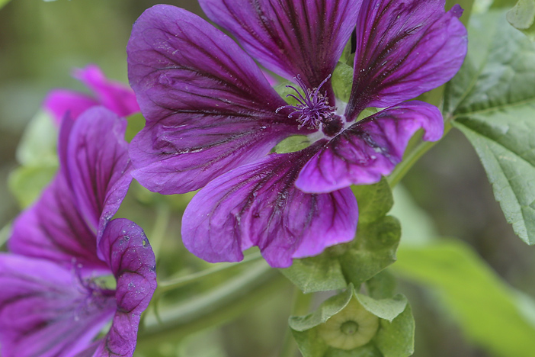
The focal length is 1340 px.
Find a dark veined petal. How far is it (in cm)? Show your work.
Pixel: (197, 102)
Opposite edges: (162, 6), (222, 172)
Span in pixels = √((222 - 162)² + (172 - 6)²) = 177 px
True span ≈ 2.4 cm
Depth = focal length × true span / span in pixels = 1340 × 2.4 / 177 = 18.2 cm
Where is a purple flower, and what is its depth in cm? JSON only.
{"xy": [303, 49], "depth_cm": 18.8}
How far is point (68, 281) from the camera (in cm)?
20.9
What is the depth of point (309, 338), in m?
0.177
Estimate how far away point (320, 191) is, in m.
0.163
